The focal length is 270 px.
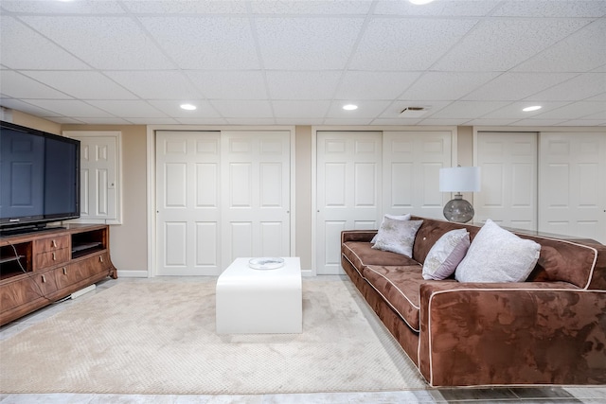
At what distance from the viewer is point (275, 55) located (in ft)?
6.22

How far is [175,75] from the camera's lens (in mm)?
2219

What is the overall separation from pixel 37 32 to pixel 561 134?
5843 mm

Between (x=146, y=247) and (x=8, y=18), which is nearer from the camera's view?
(x=8, y=18)

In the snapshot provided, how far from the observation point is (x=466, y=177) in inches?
123

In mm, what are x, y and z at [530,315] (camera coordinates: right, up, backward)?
(1111, -554, -1332)

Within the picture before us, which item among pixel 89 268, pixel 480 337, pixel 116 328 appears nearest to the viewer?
pixel 480 337

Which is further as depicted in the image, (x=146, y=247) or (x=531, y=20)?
(x=146, y=247)

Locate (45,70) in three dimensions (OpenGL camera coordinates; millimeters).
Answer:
(-1993, 1021, -2117)

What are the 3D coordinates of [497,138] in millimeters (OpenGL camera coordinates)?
(2856, 931, -4008)

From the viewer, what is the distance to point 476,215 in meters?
3.99

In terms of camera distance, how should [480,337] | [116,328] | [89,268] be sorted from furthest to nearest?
[89,268] → [116,328] → [480,337]

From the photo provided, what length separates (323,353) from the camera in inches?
77.3

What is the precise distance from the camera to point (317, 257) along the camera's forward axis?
3.96 m

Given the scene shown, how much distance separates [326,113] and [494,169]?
2.70 meters

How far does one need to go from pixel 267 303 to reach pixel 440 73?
2308 mm

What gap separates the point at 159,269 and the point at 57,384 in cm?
237

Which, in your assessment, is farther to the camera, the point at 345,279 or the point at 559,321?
the point at 345,279

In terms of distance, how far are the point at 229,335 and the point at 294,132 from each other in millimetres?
2711

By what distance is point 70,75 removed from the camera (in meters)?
2.21

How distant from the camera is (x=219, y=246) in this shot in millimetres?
3939

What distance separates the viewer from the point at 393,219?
3408mm

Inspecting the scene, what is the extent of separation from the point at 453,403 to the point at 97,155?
185 inches
